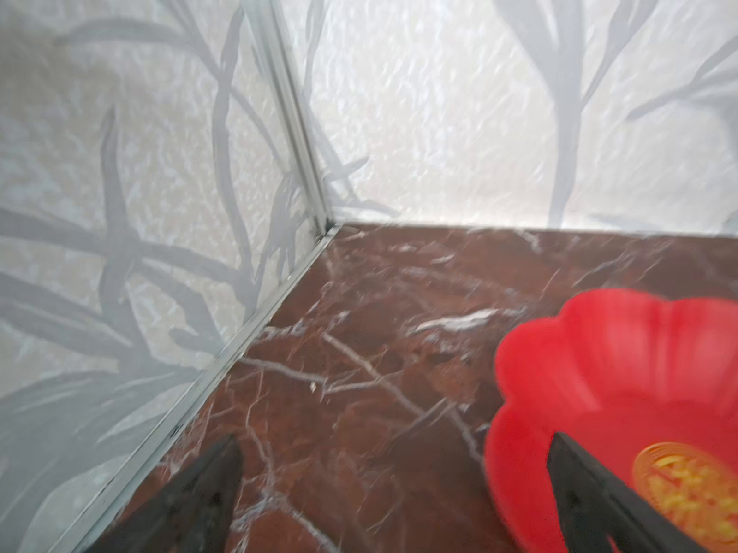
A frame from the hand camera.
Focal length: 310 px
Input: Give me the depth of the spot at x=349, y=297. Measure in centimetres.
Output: Looks like 38.6 cm.
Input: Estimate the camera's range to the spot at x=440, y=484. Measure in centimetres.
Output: Approximately 21.4 cm.
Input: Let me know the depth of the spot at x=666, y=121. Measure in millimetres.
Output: Maybe 335 mm.
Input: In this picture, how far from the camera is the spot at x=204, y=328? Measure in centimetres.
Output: Around 40.4 cm.
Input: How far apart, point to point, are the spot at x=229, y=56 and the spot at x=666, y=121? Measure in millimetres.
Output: My estimate is 531 mm.
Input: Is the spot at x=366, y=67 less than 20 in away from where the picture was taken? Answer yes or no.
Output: yes
